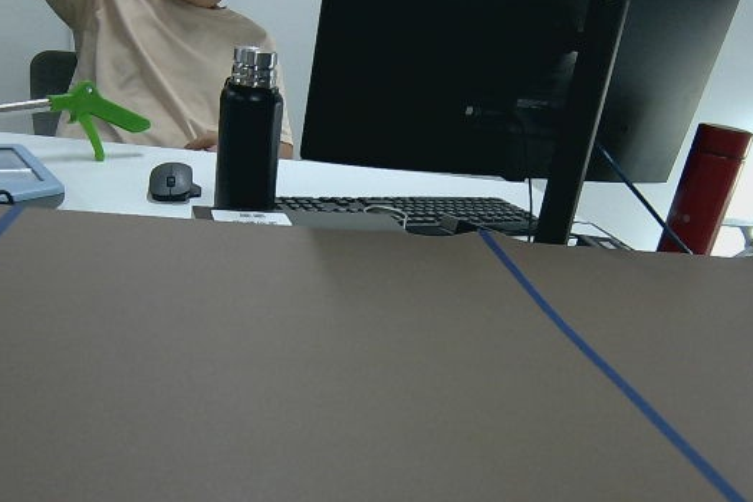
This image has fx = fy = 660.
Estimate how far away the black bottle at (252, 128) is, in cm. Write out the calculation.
Real size: about 6.8 cm
Endpoints: (219, 126), (281, 131)
Apparent size = sqrt((281 - 219)^2 + (131 - 126)^2) = 62 px
Distance from the camera = focal length * real size / apparent size = 660 * 6.8 / 62 = 72.4 cm
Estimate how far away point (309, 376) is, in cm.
36.8
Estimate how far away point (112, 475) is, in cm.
27.2
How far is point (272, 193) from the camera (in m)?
0.780
